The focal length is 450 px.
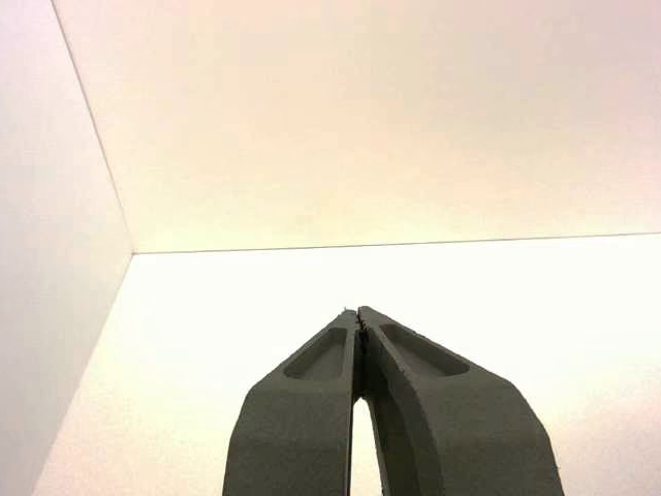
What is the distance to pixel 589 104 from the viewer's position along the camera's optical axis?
0.492 m

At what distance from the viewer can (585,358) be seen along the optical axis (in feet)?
1.455

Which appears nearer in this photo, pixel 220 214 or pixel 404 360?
pixel 404 360

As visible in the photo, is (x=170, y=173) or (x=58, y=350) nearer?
(x=58, y=350)

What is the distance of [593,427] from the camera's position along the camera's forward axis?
388mm

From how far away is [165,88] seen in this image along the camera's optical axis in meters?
0.456

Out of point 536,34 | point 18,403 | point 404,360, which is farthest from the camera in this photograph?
point 536,34

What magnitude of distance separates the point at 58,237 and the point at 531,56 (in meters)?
0.495

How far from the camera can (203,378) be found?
433 millimetres

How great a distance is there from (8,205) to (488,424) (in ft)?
1.275

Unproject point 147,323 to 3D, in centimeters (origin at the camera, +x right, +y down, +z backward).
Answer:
(-20.0, 8.3, -48.6)

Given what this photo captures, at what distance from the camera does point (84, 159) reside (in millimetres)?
457

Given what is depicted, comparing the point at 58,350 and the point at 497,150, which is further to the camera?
the point at 497,150

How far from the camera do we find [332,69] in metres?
0.453

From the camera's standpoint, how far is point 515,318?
48.5 centimetres

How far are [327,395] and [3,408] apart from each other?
1.170 feet

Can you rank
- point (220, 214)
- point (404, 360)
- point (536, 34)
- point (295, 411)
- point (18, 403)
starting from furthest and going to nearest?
1. point (220, 214)
2. point (536, 34)
3. point (18, 403)
4. point (404, 360)
5. point (295, 411)

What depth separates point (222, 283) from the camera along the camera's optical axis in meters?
0.533

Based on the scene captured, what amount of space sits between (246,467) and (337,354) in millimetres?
38

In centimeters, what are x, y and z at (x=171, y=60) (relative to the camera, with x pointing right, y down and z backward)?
(-15.6, -18.5, -44.0)

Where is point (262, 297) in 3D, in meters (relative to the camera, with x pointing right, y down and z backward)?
(-0.077, 0.056, -0.514)

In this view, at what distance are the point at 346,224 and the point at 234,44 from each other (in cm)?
24.4

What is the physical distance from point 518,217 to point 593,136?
0.124 metres
